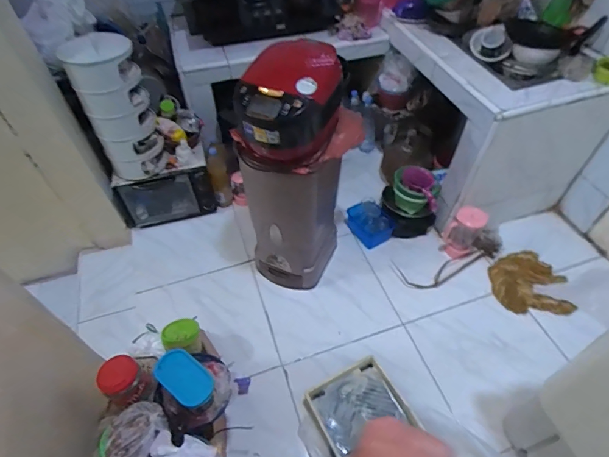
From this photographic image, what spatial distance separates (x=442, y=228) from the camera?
1727mm

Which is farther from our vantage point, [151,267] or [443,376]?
[151,267]

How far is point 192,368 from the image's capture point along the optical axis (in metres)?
1.00

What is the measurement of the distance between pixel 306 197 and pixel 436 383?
0.83 m

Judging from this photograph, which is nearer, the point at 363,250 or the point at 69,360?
the point at 69,360

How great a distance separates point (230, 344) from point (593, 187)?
1.69 m

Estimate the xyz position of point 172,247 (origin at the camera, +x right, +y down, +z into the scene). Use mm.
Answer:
(-626, 88, 1808)

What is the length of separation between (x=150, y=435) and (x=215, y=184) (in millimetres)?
1157

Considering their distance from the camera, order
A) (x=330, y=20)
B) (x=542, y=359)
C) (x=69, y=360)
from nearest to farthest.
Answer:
(x=69, y=360), (x=542, y=359), (x=330, y=20)

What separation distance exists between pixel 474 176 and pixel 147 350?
53.83 inches

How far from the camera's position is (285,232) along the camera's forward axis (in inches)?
56.61

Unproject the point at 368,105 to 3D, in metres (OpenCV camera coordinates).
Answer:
(0.341, -0.652, 2.033)

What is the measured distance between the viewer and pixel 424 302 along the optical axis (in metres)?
1.60

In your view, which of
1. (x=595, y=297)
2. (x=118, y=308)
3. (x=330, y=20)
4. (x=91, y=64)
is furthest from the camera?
(x=330, y=20)

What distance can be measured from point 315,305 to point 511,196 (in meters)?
0.99

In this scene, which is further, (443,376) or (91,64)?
(443,376)

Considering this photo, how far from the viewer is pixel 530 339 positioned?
1.46m

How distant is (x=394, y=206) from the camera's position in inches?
70.69

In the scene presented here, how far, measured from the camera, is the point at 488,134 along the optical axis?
1356mm

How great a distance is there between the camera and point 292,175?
1217 mm

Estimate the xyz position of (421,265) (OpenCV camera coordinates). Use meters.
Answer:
(0.513, 0.165, 1.682)

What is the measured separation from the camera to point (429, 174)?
171.3 cm

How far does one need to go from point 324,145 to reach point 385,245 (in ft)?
2.41
